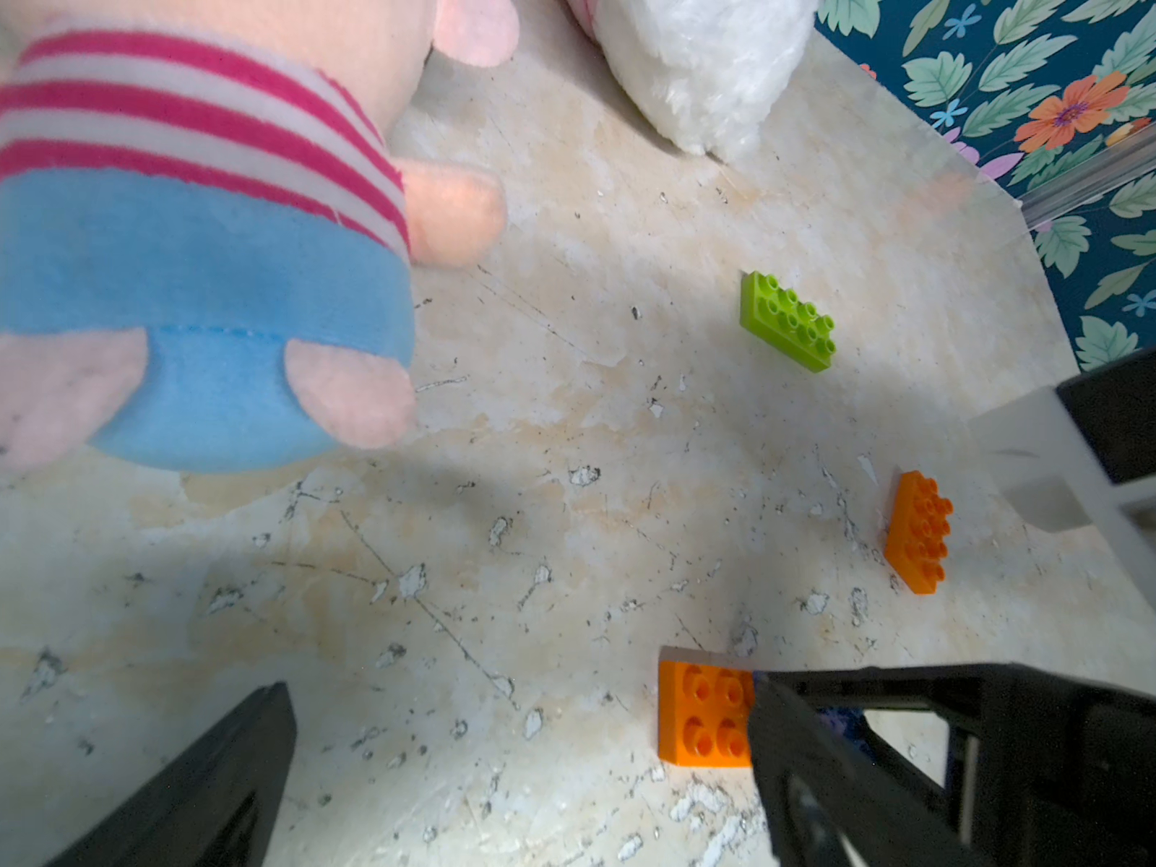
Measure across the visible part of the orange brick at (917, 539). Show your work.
Physical size ≈ 6.5 cm
Opposite edges: (912, 589), (925, 477)
Size in the image = √((925 - 912)² + (589 - 477)²) = 113 px
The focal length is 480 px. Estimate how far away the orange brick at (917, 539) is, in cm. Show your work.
Distance from the camera = focal length × physical size / size in the image = 480 × 6.5 / 113 = 27.6 cm
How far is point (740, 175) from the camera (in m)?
0.32
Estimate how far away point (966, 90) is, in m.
0.52
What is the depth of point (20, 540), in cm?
11.5
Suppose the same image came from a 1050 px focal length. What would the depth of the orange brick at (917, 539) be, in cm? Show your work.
Distance from the camera = focal length × physical size / size in the image = 1050 × 6.5 / 113 = 60.4 cm
